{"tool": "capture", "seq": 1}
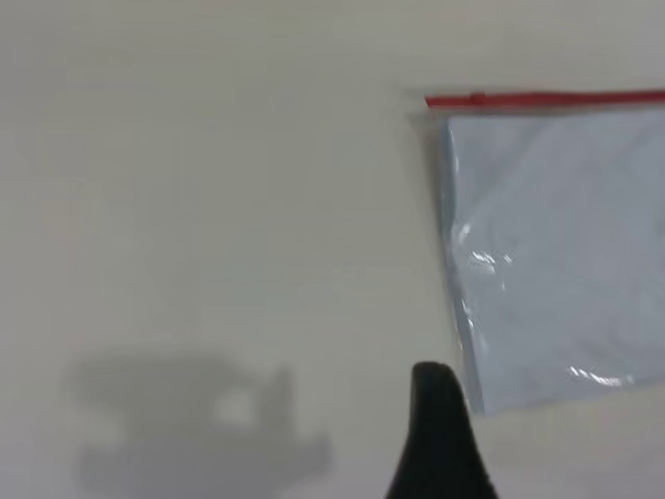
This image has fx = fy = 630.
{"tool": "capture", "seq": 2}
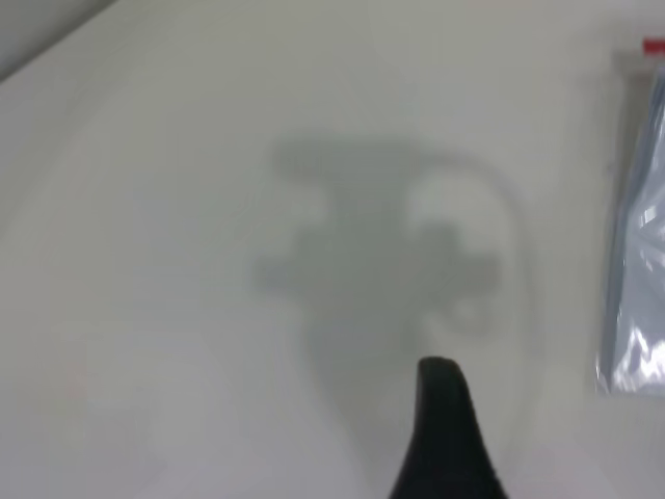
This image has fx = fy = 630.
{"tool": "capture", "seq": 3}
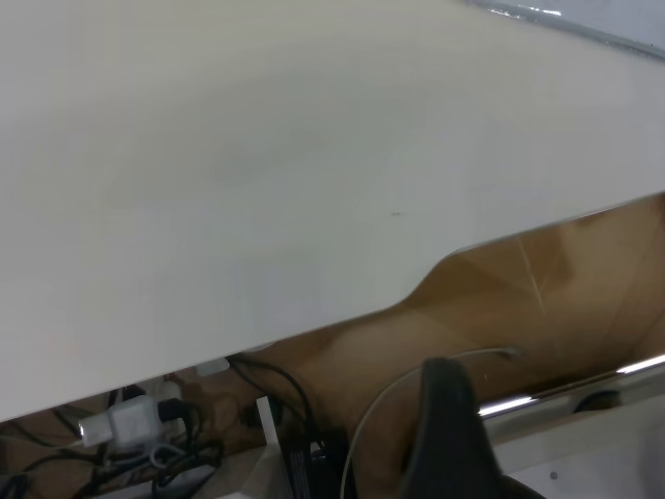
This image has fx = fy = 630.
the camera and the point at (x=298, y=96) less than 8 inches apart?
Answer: nope
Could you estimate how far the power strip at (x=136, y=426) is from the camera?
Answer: 40.8 inches
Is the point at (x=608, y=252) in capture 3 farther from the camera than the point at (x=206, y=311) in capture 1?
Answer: yep
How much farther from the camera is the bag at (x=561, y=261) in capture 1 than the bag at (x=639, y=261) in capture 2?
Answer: 3.1 inches
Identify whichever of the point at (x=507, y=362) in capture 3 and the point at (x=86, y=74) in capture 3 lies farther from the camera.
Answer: the point at (x=507, y=362) in capture 3
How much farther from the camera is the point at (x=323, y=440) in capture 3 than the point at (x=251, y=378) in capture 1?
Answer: 28.6 inches
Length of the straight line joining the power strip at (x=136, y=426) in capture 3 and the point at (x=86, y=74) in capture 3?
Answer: 28.7 inches
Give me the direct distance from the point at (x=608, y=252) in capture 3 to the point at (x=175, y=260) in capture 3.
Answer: 39.9 inches
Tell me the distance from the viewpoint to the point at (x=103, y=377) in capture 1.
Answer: 16.4 inches
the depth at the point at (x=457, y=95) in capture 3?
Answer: 17.7 inches
